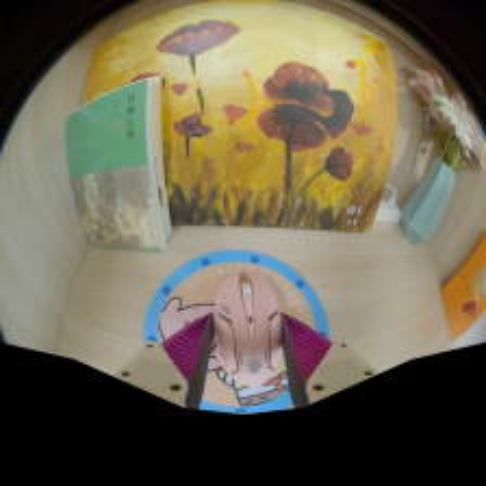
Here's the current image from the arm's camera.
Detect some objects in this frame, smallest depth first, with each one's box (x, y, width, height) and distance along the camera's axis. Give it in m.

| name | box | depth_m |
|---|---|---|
| green book | [65, 76, 106, 176] | 0.183 |
| round blue mouse pad | [143, 250, 187, 164] | 0.220 |

